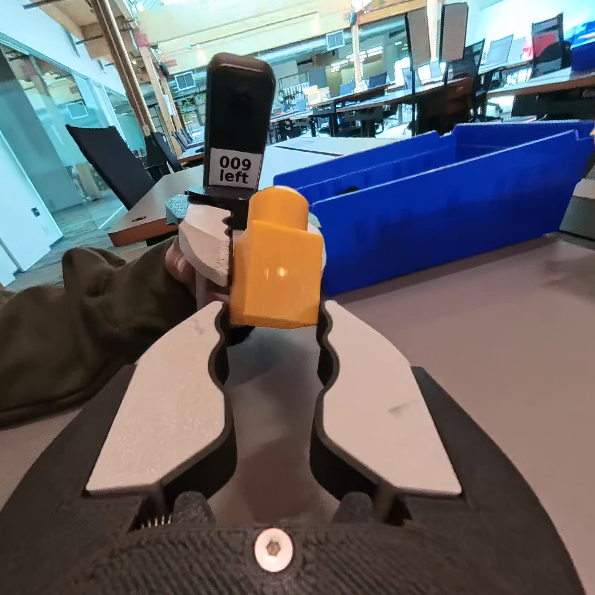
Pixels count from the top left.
For this image, is pixel (491, 361) less than 10 centimetres away from the camera? True or false?
=> False
Please tell me the depth of pixel (312, 225) as seen from the camera. Report lengths in cm. Digits only.
=> 20.2
Which of these two is further from the camera: pixel (117, 332), pixel (365, 164)?
=> pixel (365, 164)
Pixel (570, 248) vs pixel (26, 238): is the first one nearer the camera? True or false?
=> True
Need depth of pixel (35, 77) from the camera. Report lengths in cm. Digits only.
=> 454.2
Pixel (26, 238) from pixel (35, 77), distance in cm? Digits only.
=> 236.9
I'm wondering how far pixel (365, 164) is from pixel (570, 248). Report lengths in cm. Digits only.
=> 26.9
